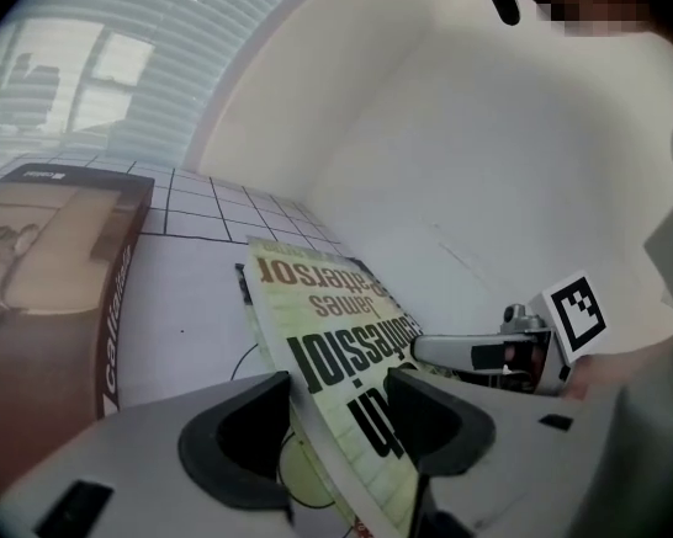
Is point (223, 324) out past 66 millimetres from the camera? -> yes
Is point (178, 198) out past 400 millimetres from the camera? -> no
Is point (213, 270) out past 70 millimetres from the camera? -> yes
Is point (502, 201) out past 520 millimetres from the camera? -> no
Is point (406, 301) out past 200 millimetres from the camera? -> yes
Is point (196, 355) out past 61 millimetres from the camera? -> yes
